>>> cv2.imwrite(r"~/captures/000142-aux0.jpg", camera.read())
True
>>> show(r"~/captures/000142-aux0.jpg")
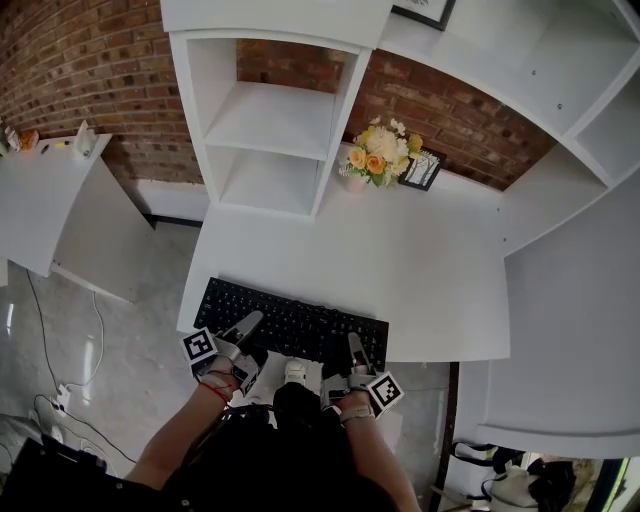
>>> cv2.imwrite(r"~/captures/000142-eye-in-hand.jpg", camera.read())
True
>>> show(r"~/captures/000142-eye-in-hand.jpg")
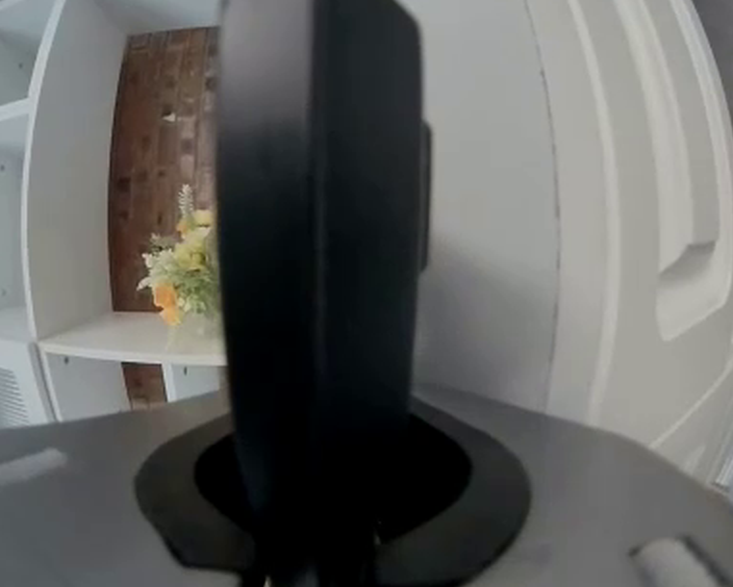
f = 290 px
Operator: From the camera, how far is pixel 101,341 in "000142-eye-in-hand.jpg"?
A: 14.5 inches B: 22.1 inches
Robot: A
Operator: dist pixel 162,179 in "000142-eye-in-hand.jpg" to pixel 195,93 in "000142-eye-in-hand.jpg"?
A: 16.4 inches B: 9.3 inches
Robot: B
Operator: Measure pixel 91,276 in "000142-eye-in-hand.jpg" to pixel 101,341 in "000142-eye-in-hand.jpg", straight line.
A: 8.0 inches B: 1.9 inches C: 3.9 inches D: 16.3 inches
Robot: A
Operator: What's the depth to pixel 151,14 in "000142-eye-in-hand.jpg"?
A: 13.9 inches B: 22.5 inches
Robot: A
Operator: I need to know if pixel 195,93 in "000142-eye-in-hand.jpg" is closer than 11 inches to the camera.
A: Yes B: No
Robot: B
